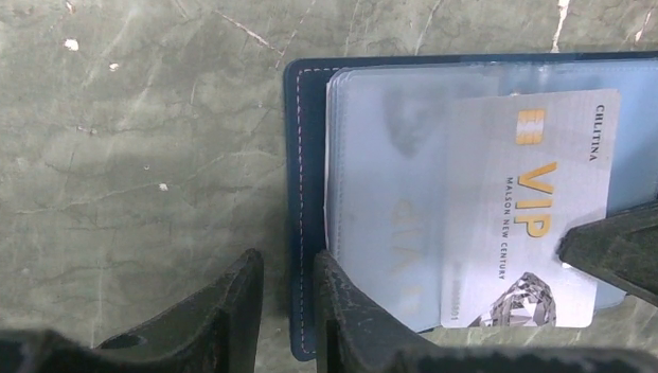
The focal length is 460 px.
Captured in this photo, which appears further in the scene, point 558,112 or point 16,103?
point 558,112

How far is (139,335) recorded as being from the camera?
77 mm

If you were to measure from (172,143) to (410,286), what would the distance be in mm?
92

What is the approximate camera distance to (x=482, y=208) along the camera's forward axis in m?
0.158

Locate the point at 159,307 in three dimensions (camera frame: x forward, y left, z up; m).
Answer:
(0.145, 0.055, -0.040)

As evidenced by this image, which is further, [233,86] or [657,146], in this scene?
[657,146]

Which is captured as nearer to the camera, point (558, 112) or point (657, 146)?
point (558, 112)

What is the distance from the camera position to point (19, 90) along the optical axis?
0.115 m

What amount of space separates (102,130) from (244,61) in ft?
0.145

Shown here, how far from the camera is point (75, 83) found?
0.119 metres

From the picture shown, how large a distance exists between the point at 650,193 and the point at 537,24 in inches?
3.24

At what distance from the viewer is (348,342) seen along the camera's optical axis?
0.075 metres

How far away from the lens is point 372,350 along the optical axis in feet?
0.238

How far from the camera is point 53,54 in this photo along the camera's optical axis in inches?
4.54

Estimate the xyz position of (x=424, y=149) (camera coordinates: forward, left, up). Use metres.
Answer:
(0.144, -0.029, 0.011)

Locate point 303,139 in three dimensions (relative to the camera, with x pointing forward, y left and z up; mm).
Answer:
(141, 8, 14)

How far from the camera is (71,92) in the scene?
4.68 inches

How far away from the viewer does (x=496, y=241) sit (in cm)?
16.3

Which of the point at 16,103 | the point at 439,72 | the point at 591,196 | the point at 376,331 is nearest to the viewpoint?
the point at 376,331

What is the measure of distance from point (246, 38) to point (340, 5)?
29 millimetres

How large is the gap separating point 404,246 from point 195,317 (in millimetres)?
84

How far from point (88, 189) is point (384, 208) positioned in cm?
8.9

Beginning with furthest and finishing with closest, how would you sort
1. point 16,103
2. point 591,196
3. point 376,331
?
point 591,196 → point 16,103 → point 376,331
